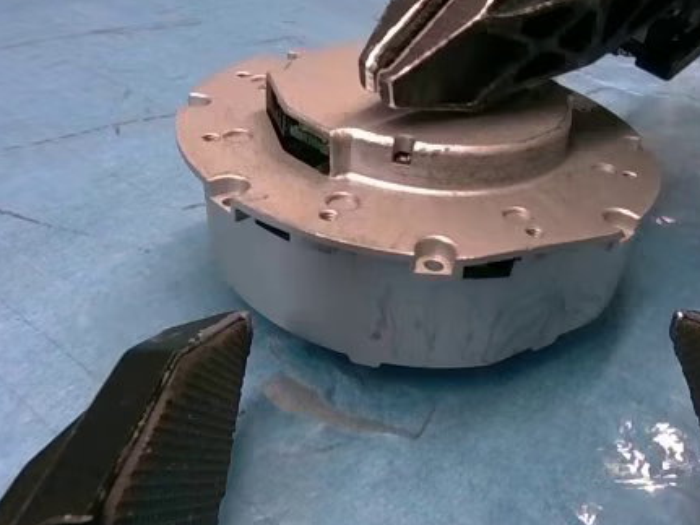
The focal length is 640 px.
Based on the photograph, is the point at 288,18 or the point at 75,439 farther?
the point at 288,18

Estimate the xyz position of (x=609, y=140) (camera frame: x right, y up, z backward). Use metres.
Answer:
(0.054, 0.025, -0.128)

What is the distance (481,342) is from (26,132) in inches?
6.28

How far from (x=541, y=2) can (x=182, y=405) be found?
3.14 inches

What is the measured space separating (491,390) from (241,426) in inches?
1.84

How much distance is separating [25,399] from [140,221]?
5.8cm

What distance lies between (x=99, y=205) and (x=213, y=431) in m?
0.099

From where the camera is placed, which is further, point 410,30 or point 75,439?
point 410,30

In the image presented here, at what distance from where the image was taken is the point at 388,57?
0.348 ft

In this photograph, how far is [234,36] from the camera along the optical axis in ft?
0.939

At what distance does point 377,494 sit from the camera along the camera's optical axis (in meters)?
0.102

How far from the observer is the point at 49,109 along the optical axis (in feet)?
0.705

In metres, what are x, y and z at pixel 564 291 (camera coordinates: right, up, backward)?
(0.037, -0.005, -0.109)

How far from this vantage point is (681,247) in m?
0.163

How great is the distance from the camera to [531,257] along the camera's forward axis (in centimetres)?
9.9

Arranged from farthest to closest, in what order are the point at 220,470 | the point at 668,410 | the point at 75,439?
1. the point at 668,410
2. the point at 220,470
3. the point at 75,439

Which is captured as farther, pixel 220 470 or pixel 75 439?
pixel 220 470

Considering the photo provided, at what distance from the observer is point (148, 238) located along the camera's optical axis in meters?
0.157

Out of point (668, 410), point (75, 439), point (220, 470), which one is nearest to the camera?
point (75, 439)

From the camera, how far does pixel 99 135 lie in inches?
7.95

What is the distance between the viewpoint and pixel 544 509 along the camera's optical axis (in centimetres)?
10.0

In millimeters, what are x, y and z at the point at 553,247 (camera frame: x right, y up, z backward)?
(32, 2, -98)
